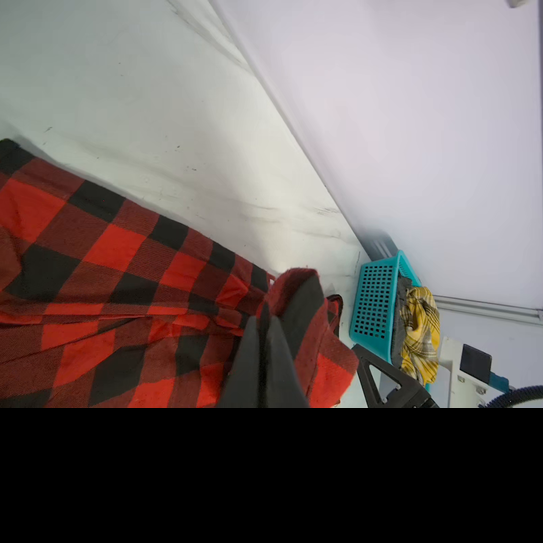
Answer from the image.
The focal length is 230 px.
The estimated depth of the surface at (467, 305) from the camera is 28 inches.
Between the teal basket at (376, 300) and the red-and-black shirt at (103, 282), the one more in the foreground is the red-and-black shirt.
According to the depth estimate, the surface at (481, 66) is 12 inches from the camera.
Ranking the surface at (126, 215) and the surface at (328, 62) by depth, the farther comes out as the surface at (328, 62).
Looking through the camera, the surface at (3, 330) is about 7 inches away.
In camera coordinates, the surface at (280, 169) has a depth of 18 inches.
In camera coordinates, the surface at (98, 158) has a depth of 9 inches.
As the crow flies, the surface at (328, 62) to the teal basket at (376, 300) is 20 inches.
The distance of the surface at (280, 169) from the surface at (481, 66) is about 13 inches.
